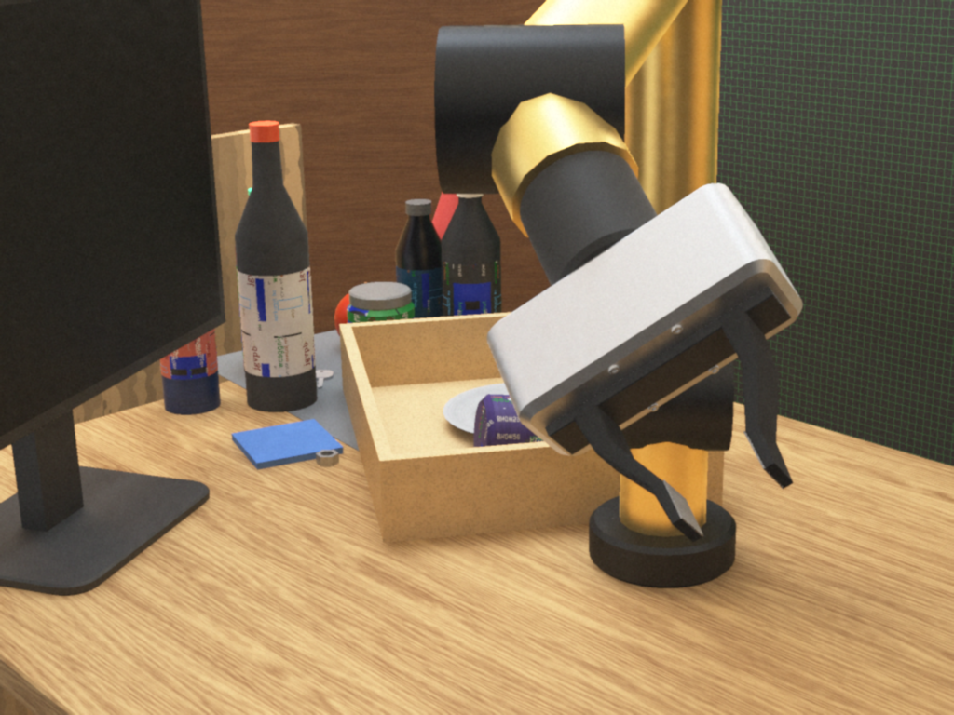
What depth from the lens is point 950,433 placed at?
1.678 metres

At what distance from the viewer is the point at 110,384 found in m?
1.280

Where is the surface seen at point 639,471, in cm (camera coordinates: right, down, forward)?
(7.2, 5.0, 63.1)

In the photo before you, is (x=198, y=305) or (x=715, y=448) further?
(x=198, y=305)

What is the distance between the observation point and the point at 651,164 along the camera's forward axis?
1.052m

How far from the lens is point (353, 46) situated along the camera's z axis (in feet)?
13.147

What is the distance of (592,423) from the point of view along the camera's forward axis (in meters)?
0.653

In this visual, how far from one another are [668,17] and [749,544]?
486 millimetres

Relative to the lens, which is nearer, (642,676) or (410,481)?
(642,676)

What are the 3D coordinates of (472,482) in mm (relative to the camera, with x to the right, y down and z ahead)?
(-4, 106, 1210)

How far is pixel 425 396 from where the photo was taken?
1.550 meters

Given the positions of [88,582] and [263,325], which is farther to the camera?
[263,325]

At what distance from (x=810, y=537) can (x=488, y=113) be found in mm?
611

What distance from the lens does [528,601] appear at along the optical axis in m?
1.110

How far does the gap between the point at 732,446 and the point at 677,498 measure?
0.797 m

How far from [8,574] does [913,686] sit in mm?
698

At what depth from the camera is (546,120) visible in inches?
28.56
